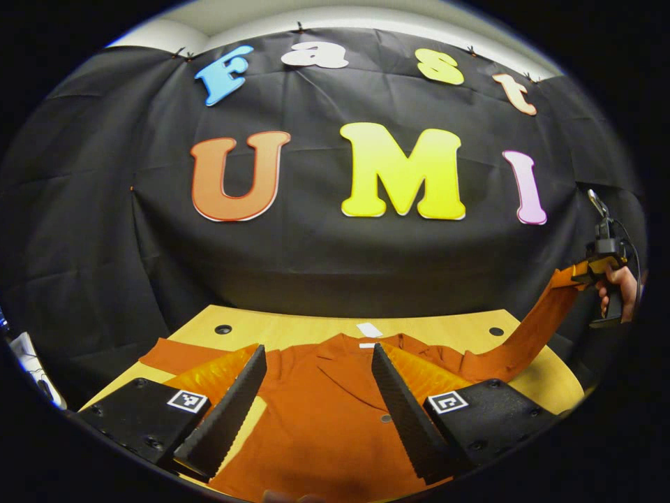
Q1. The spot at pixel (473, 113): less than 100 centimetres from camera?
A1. Yes

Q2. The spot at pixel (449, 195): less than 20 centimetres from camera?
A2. No

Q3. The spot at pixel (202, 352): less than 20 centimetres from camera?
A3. No

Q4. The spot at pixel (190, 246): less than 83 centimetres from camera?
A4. Yes

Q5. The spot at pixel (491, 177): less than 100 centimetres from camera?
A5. Yes

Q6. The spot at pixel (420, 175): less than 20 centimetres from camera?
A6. No

